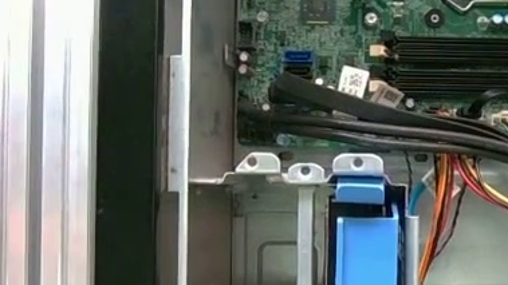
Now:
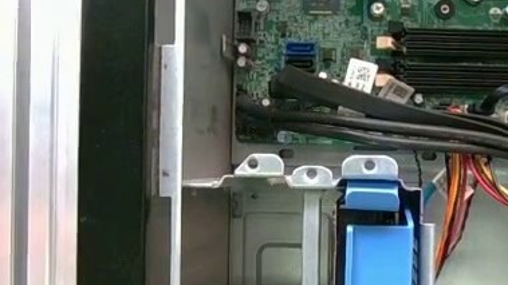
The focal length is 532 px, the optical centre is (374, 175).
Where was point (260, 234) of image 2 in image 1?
[261, 233]
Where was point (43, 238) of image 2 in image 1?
[55, 237]
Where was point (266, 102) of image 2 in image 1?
[266, 107]
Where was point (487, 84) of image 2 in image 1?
[474, 89]
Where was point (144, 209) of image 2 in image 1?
[154, 204]
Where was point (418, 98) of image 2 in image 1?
[410, 102]
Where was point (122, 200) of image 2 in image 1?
[135, 194]
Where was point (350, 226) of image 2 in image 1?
[340, 218]
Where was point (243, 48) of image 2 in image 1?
[244, 57]
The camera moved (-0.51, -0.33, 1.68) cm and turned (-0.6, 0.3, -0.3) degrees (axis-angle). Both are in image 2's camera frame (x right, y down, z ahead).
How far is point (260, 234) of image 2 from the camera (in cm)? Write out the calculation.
Match in image 1: (261, 233)
Lens distortion: small
Without the rotation = (261, 233) rotated by (0.6, -0.3, 0.3) degrees = (258, 227)
Shift in y = 227 - 234 = -7 px, too small to triangulate
Depth by eye ~ 31.6 cm
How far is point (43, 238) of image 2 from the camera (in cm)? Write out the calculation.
Match in image 1: (55, 237)
Lens distortion: small
Without the rotation = (55, 237) rotated by (0.6, -0.3, 0.3) degrees = (51, 230)
Shift in x = 51 - 43 = 8 px, too small to triangulate
Depth by eye ~ 31.7 cm
